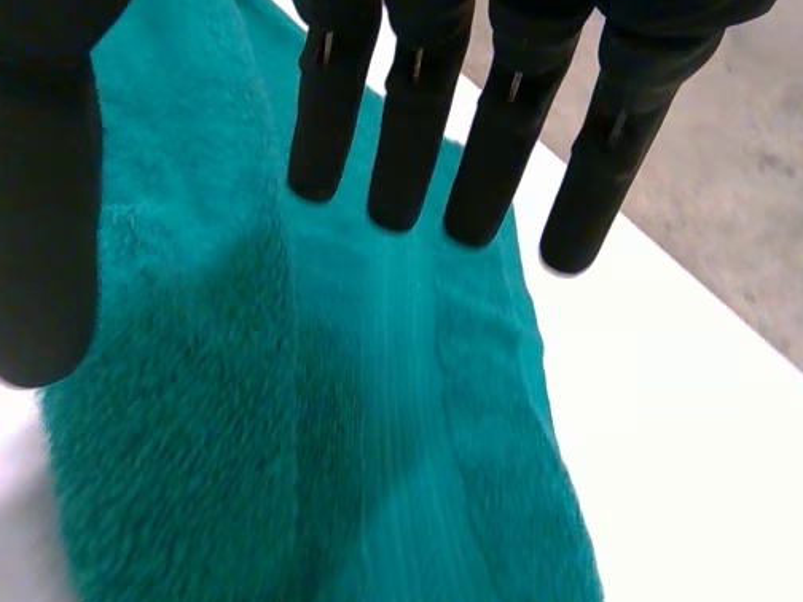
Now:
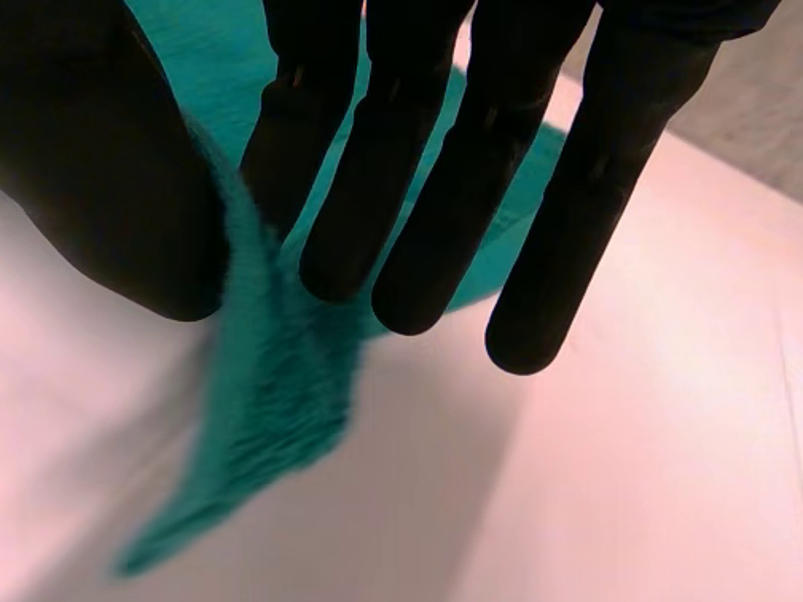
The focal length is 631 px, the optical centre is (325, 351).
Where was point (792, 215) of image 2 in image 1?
[794, 386]
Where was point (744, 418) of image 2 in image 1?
[735, 589]
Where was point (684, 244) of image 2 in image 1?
[701, 406]
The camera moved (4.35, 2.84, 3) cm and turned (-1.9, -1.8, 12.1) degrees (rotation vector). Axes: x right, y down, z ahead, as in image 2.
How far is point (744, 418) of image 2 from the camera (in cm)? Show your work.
In image 1: (735, 589)
Lens distortion: small
Without the rotation = (735, 589) rotated by (1.9, 1.8, -12.1) degrees = (799, 477)
Shift in y = 477 - 418 = 59 px
Pixels from centre = 477 - 351 = 126 px
Depth = (focal length × move down - pixels from centre × move ahead) / shift = (631 × 2.84 - 126 × 3) / 59 = (1792.04 - 378) / 59 = 1414.04 / 59 = 24.0 cm
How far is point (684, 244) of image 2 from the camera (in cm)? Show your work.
In image 1: (701, 406)
Lens distortion: small
Without the rotation = (701, 406) rotated by (1.9, 1.8, -12.1) degrees = (729, 302)
Shift in y = 302 - 244 = 58 px
Pixels from centre = 302 - 351 = -49 px
Depth = (focal length × move down - pixels from centre × move ahead) / shift = (631 × 2.84 - (-49) × 3) / 58 = (1792.04 - (-147)) / 58 = 1939.04 / 58 = 33.4 cm
